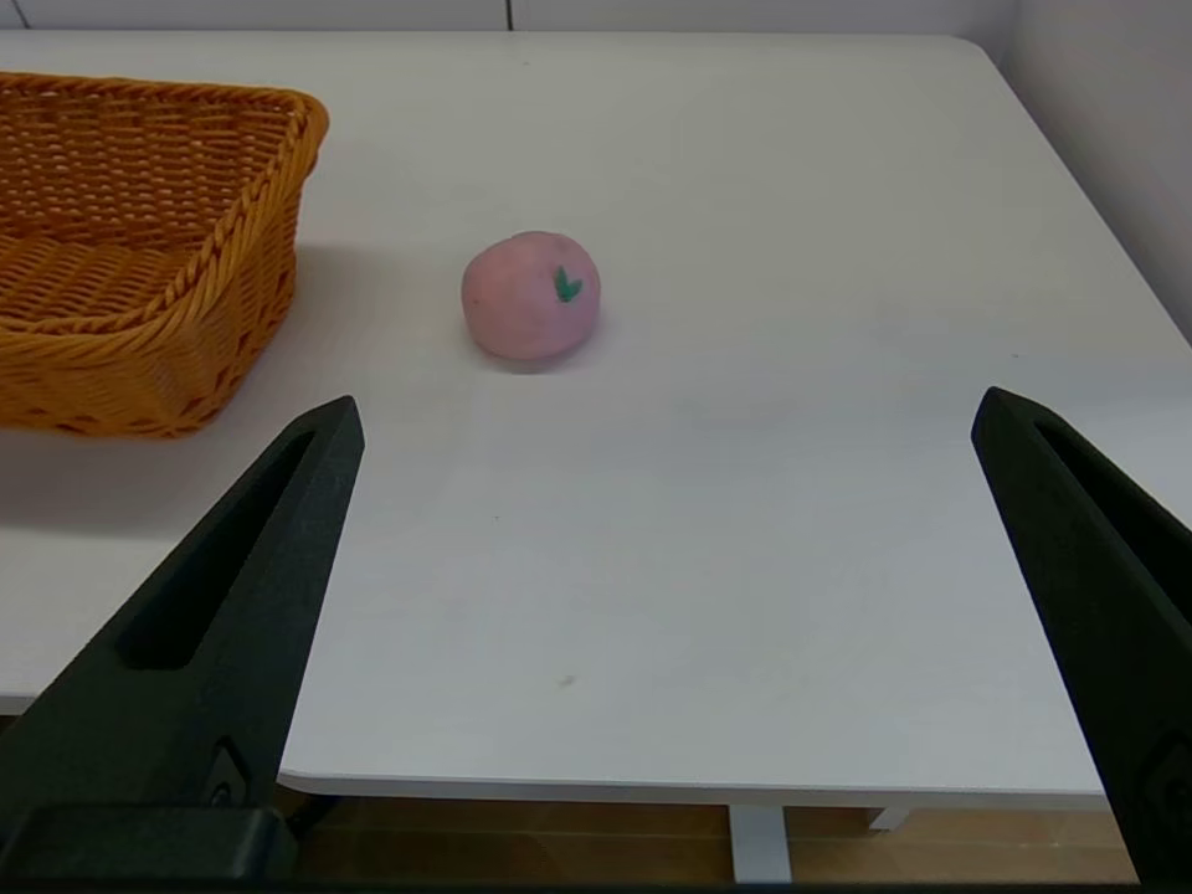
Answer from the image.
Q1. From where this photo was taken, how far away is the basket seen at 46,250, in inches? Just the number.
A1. 16.2

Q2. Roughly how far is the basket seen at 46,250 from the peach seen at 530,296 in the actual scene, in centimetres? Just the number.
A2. 27.1

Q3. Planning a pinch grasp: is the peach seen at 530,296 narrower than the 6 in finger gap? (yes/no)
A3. Yes

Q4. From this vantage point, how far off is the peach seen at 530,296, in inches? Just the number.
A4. 13.3

